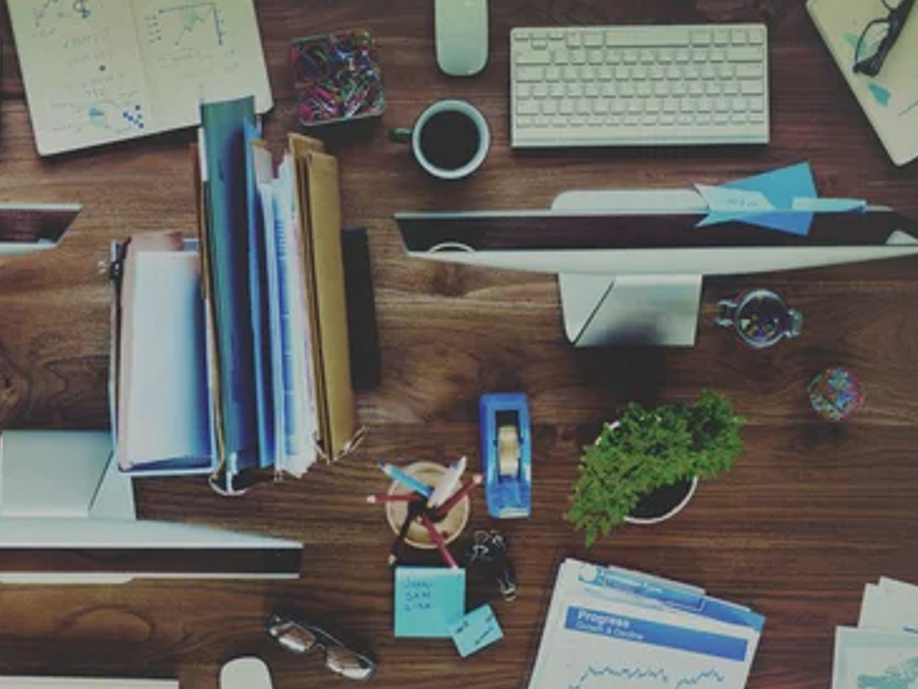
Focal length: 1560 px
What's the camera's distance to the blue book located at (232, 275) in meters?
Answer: 1.40 m.
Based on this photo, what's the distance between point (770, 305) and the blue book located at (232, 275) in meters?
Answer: 0.65 m.
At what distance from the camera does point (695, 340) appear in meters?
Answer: 1.71 m.
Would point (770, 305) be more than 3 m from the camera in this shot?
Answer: No.
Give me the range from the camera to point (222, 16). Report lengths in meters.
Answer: 1.69 m.
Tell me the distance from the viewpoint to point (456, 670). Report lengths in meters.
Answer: 1.73 m.
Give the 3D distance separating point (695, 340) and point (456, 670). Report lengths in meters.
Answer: 0.45 m.
